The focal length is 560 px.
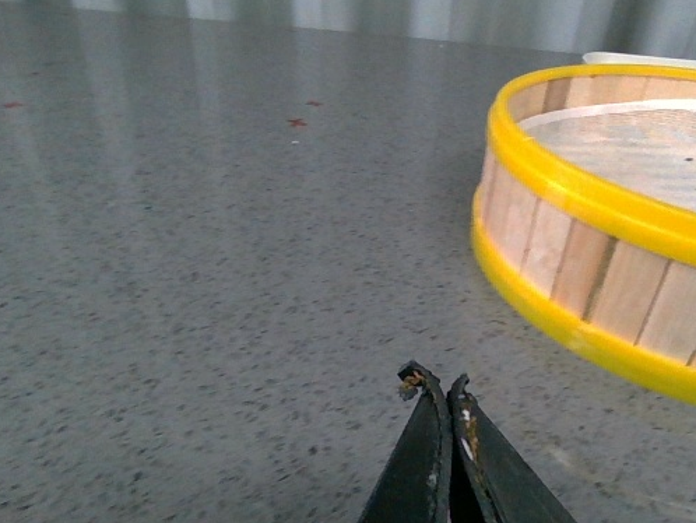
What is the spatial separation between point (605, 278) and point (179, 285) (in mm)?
168

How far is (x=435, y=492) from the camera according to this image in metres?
0.070

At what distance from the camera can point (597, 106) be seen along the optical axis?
0.328m

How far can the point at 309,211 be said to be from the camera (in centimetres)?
29.9

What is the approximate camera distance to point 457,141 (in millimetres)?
396

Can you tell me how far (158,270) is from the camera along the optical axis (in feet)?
0.816

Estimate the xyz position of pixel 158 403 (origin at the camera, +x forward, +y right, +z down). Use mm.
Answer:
(183, -61, 46)

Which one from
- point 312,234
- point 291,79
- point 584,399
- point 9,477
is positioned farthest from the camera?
point 291,79

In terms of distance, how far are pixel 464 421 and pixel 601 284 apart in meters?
0.127

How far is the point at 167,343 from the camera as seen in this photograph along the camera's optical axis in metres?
0.208

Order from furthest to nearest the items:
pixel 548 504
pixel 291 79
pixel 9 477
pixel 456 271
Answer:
pixel 291 79 → pixel 456 271 → pixel 9 477 → pixel 548 504

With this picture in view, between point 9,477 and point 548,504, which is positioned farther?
point 9,477

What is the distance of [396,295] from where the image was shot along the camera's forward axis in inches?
9.26

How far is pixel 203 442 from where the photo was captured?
0.556 feet

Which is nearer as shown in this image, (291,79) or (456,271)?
(456,271)

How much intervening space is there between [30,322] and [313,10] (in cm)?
58.4

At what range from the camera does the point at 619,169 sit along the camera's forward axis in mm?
286

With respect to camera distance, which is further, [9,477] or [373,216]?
[373,216]

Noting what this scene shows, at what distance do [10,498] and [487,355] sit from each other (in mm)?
155

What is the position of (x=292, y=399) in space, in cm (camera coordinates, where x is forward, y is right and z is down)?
(18.5, -1.8, 4.6)

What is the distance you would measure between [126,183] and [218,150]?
2.69 inches

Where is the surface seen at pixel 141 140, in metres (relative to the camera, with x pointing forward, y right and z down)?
(0.380, -0.135, -0.079)

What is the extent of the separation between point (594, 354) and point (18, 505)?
0.188m
